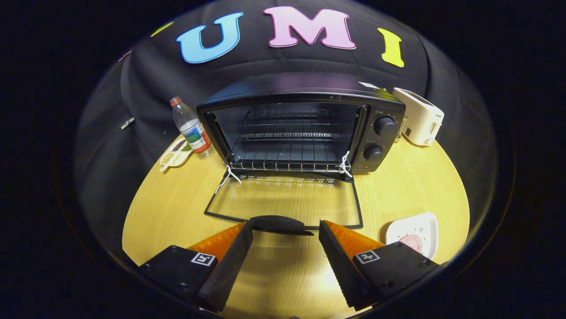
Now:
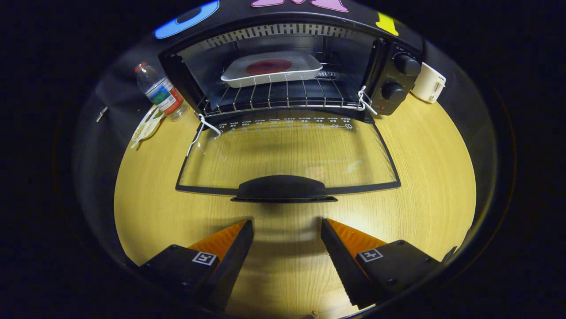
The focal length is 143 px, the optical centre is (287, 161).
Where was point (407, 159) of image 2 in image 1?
[381, 208]
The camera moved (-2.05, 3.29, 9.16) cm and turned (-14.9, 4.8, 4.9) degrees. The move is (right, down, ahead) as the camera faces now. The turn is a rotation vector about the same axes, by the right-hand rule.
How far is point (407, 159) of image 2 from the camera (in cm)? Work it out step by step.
In image 1: (381, 208)
Lens distortion: too large to triangulate
Depth ~ 17.2 cm
